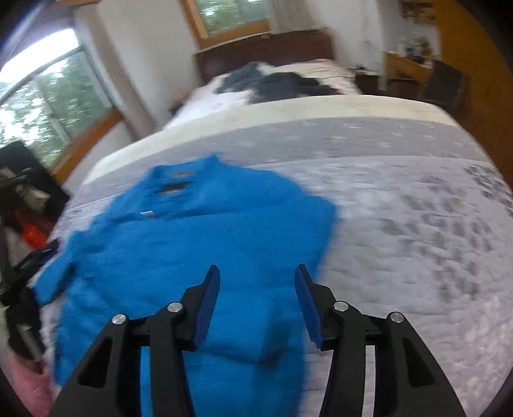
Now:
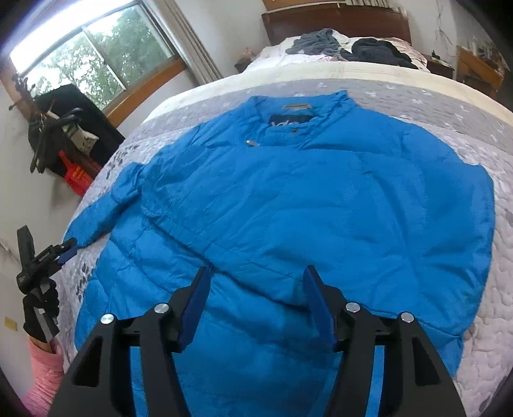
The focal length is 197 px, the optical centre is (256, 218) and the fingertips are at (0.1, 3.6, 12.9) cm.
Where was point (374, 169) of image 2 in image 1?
[231, 226]
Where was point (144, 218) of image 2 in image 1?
[85, 279]
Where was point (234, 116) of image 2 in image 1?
[142, 188]
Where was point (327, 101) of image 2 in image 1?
[202, 165]
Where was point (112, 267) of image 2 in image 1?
[73, 317]
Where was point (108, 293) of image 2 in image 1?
[75, 338]
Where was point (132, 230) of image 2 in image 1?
[79, 289]
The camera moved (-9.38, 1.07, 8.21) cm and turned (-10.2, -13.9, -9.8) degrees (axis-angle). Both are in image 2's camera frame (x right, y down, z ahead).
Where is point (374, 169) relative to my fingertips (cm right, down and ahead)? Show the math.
Same point in image 1: (231, 226)
Lens distortion: too large to triangulate
Estimated depth ≈ 15.5 cm
Right of the camera ≈ 10.9 cm
Down from the camera ≈ -4.5 cm
Offset = (right, down, depth) − fingertips = (10.9, -4.5, 15.5) − (0.1, 3.6, 12.9) = (10.8, -8.1, 2.6) cm
Would the fingertips close on that exact spot? no
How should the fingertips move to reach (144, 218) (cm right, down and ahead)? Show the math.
Same point in image 1: (85, 279)
Lens distortion: too large to triangulate
Estimated depth ≈ 24.7 cm
Right of the camera ≈ -15.8 cm
Down from the camera ≈ 0.1 cm
Offset = (right, down, depth) − fingertips = (-15.8, 0.1, 24.7) − (0.1, 3.6, 12.9) = (-15.9, -3.5, 11.8) cm
Would the fingertips close on that exact spot? no
